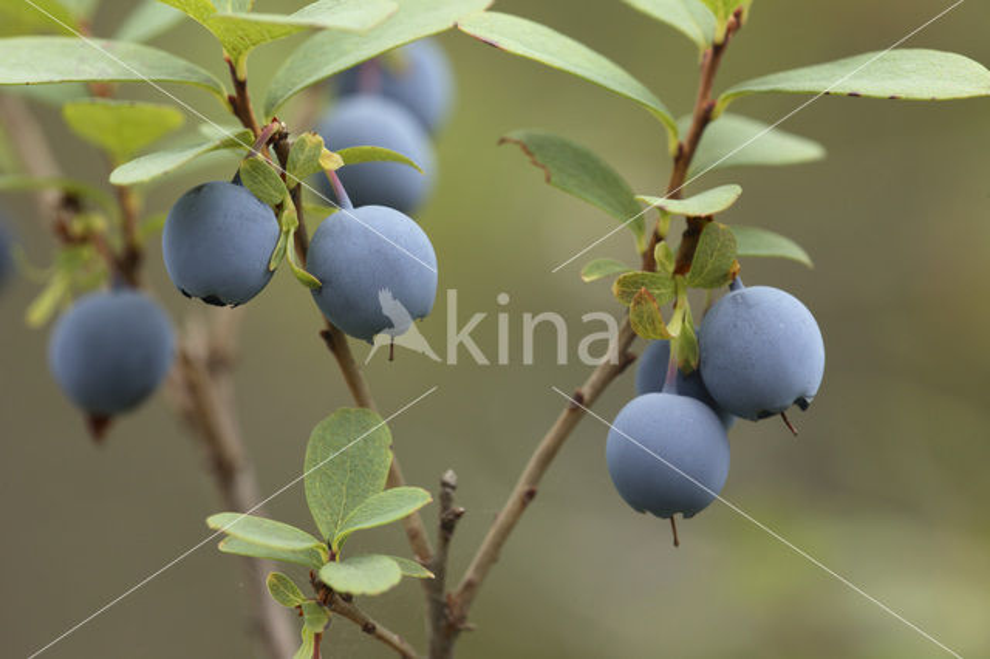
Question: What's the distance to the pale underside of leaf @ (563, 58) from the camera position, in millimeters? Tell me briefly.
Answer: Maybe 118 mm.

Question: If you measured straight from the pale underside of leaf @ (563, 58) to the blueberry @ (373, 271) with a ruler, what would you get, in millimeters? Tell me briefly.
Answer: About 22 mm apart.

